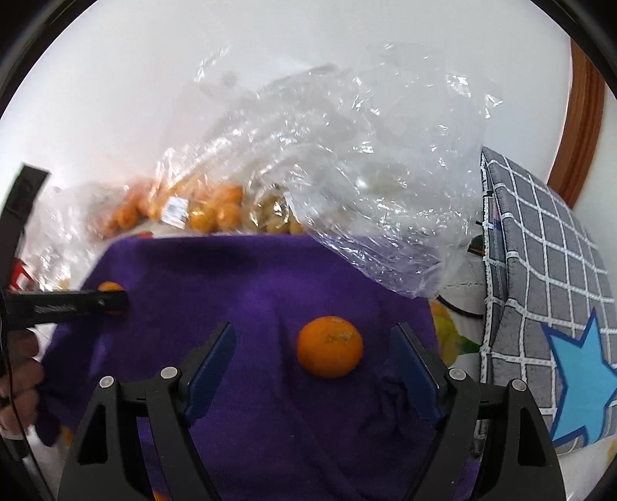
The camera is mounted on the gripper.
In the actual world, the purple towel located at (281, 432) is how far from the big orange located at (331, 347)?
about 0.065 meters
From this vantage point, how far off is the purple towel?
about 0.119 meters
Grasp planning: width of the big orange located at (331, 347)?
about 0.041 meters
